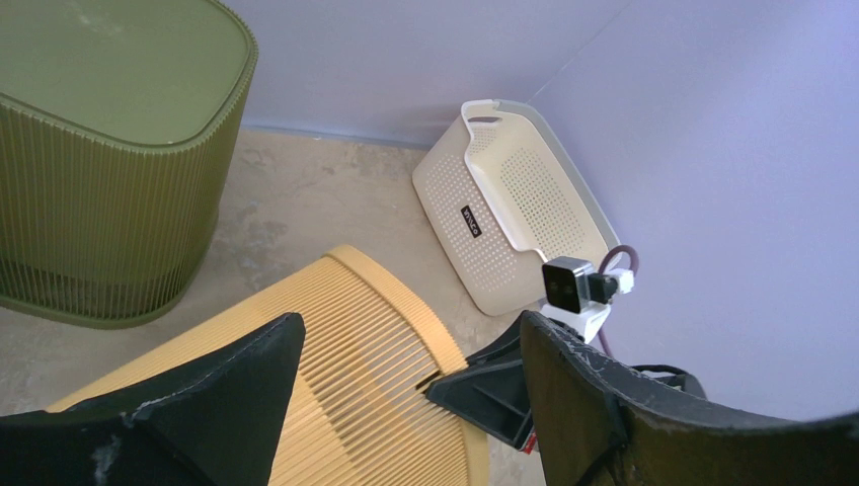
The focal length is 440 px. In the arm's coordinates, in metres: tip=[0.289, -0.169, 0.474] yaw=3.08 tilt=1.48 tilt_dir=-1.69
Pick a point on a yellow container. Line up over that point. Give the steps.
Yellow container: pixel (334, 344)
Going straight down, the gripper lands at: (184, 480)
Offset right in the image ≈ 0.034 m
Offset up in the image ≈ 0.056 m
Image right, in the arm's axes = (cos(yaw), sin(yaw)) = (cos(3.08), sin(3.08)) = (-0.998, 0.062)
Image up, in the arm's axes = (-sin(yaw), cos(yaw)) = (-0.062, -0.998)
Move = offset right × image right + offset up × image up = 0.034 × (-0.998, 0.062) + 0.056 × (-0.062, -0.998) = (-0.037, -0.054) m
Goal = tip + move = (0.289, -0.169) + (-0.037, -0.054) = (0.252, -0.223) m
Distance to move = √((-0.037)² + (-0.054)²) = 0.065 m
Lined up before the move (within 0.02 m)? 0.065 ≥ 0.02, so no
